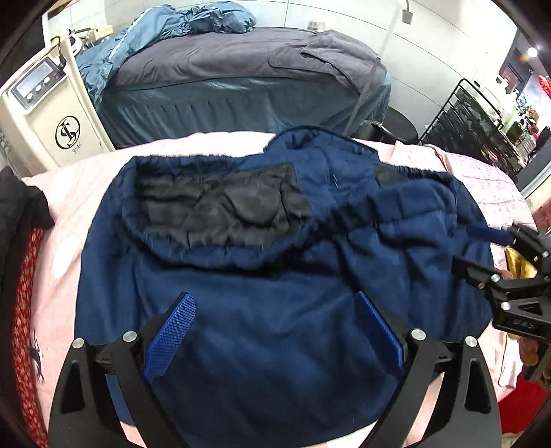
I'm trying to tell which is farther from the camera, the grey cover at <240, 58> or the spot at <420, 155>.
the grey cover at <240, 58>
